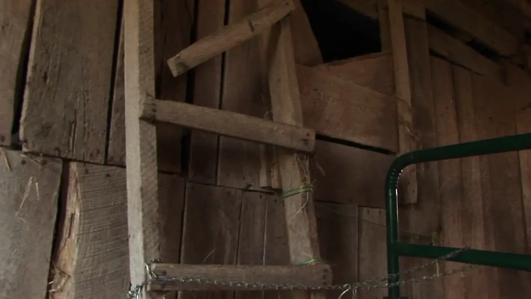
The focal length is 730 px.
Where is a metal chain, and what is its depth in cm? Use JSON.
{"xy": [302, 287], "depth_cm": 224.9}
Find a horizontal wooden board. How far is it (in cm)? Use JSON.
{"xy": [236, 125], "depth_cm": 225.4}
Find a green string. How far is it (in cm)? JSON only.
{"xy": [298, 190], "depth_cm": 238.9}
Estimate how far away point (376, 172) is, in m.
2.994
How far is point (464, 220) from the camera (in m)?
3.383
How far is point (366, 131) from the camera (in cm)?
295.3
